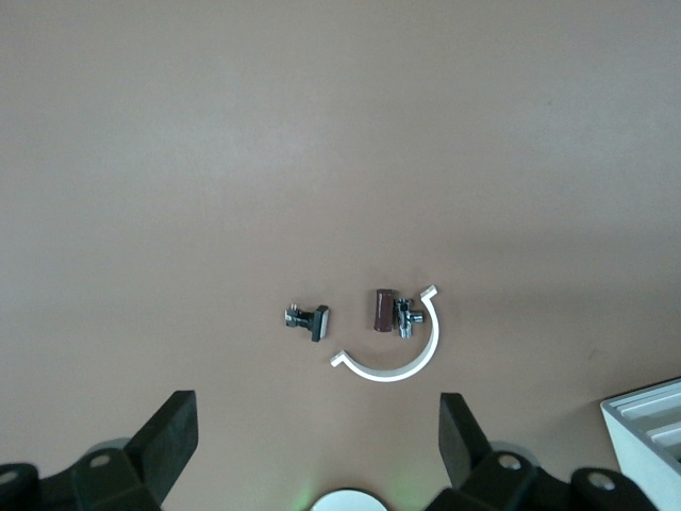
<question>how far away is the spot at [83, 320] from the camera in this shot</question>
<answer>roughly 67.5 cm</answer>
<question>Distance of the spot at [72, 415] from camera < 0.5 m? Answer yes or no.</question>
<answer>no</answer>
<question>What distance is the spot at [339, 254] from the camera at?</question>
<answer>roughly 63.0 cm</answer>
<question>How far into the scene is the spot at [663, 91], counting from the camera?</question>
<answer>roughly 56.1 cm</answer>
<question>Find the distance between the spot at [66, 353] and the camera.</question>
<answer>roughly 68.8 cm</answer>
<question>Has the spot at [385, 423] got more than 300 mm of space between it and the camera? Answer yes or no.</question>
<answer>yes</answer>
